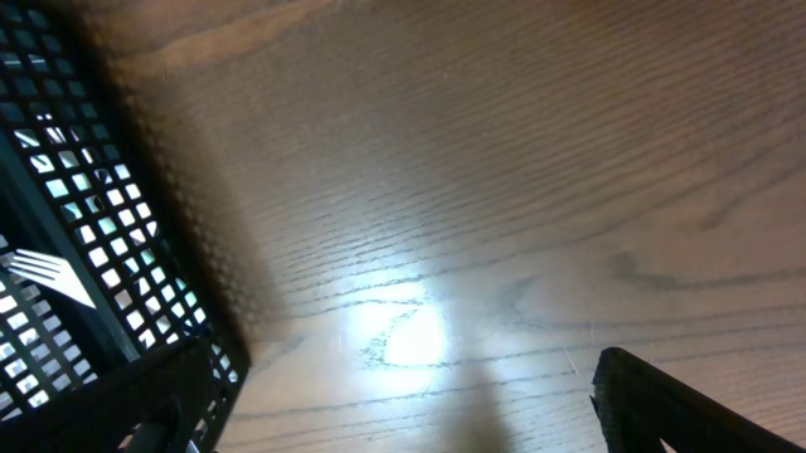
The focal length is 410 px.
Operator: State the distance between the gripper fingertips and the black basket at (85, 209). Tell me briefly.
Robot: Close to 19.1 centimeters.
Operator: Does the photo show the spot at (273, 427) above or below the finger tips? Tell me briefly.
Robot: The spot at (273, 427) appears below the finger tips in the photo.
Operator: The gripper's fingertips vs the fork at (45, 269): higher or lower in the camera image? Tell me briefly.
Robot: In the camera image, the gripper's fingertips appear lower than the fork at (45, 269).
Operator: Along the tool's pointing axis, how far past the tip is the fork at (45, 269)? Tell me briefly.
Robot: Estimated 15.4 centimeters.
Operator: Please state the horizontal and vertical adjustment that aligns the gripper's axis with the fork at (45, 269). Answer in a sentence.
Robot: Move 23.1 centimeters to the left and 6.5 centimeters down.
